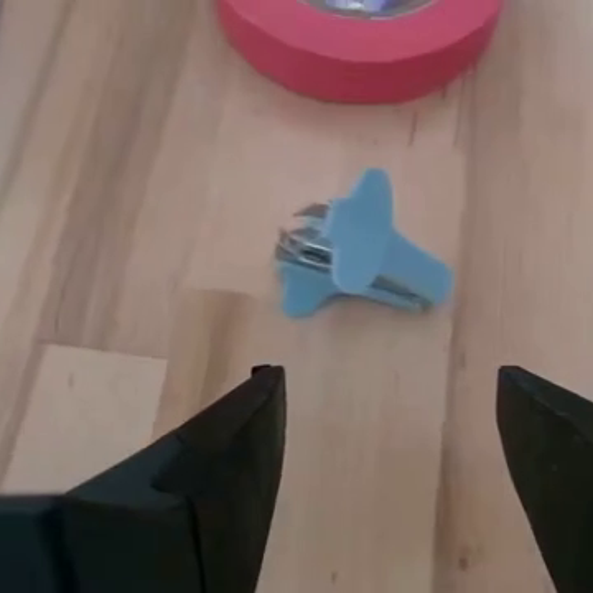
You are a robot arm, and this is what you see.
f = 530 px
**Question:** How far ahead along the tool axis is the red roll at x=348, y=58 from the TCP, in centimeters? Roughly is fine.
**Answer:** Looks like 10 cm.

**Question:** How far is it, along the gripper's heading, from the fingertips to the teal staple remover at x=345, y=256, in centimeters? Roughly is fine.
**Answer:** Estimated 4 cm.

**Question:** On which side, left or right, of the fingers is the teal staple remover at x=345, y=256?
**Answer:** For the teal staple remover at x=345, y=256, it's left.

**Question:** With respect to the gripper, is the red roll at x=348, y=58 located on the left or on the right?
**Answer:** Confirmed: left.

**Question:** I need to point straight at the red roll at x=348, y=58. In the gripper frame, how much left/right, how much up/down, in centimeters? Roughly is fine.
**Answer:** Move 1 cm to the left and 7 cm up.

